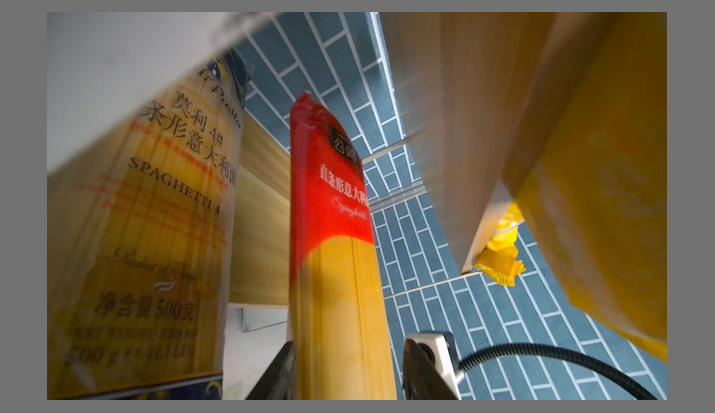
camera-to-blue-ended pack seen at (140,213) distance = 9.4 cm.
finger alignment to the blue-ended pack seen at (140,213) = 8.9 cm to the left and 4.9 cm up.
